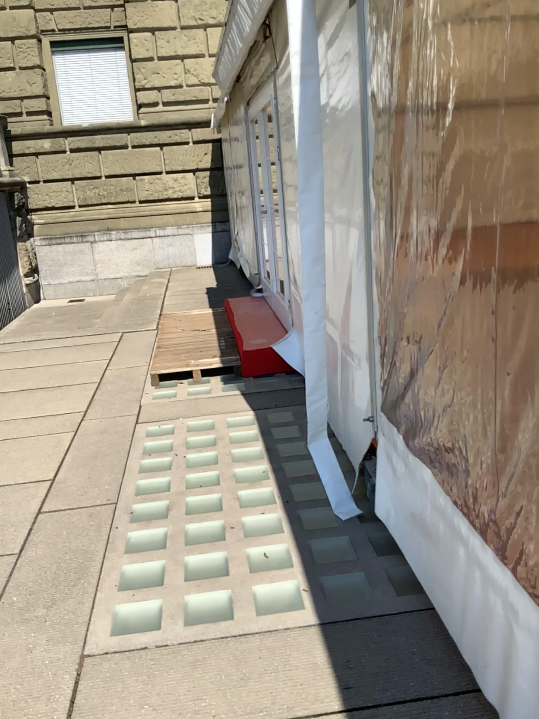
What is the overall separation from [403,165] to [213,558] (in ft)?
5.93

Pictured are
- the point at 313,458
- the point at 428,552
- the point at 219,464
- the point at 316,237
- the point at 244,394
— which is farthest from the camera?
the point at 244,394

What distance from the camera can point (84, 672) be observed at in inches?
84.3

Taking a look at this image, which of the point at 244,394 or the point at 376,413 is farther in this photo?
the point at 244,394

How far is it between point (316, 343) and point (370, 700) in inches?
59.6

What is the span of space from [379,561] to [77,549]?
1.34 meters

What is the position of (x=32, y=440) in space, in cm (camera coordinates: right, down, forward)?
(-155, 53, 417)

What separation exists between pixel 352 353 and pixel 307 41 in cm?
134

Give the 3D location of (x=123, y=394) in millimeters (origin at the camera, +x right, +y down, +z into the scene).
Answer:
(-1141, 278, 4976)

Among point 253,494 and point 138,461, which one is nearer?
point 253,494

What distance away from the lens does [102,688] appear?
2.07 m

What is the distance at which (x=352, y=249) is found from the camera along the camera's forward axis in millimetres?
2827

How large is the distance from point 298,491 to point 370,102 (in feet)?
6.04

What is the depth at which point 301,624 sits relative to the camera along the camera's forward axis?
7.54ft

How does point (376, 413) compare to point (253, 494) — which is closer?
point (376, 413)

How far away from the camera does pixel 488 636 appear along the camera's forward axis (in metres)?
1.71

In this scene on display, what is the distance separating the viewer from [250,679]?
6.80ft

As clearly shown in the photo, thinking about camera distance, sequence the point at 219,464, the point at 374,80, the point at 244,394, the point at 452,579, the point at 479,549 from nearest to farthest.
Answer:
the point at 479,549
the point at 452,579
the point at 374,80
the point at 219,464
the point at 244,394

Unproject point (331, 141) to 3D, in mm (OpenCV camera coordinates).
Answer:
(296, -1039, 3039)

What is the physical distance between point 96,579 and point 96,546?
26 cm

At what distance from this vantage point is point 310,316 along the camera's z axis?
9.70 feet

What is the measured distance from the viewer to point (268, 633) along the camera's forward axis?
2270 mm

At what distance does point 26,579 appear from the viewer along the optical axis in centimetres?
269
